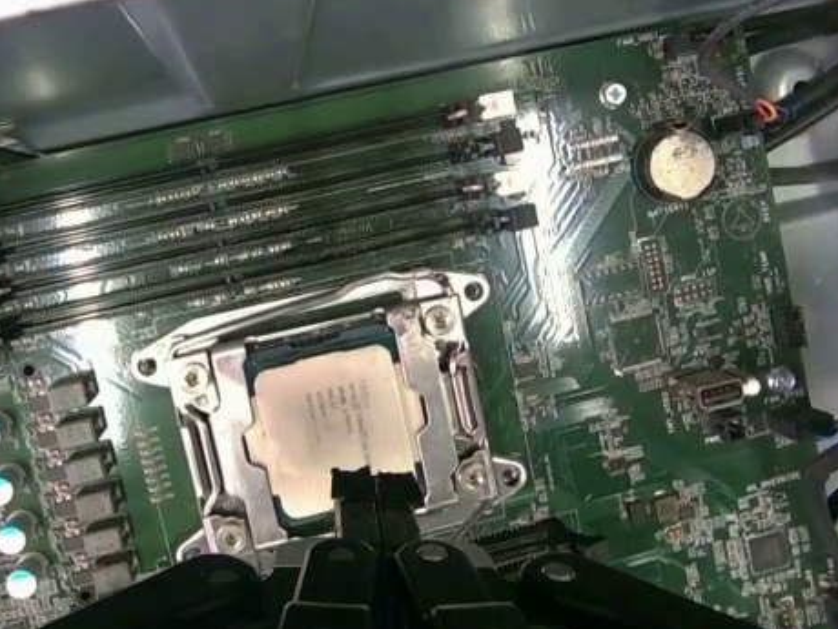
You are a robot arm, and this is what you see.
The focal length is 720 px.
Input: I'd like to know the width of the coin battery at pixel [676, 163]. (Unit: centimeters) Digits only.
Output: 2.3
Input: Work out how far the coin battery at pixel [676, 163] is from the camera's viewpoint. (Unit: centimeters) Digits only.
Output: 20.7
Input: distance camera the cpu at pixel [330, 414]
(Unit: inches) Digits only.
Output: 7.9
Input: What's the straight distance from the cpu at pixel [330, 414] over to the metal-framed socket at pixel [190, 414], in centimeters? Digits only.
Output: 3.9
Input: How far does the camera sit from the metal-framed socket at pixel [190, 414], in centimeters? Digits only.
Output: 20.1
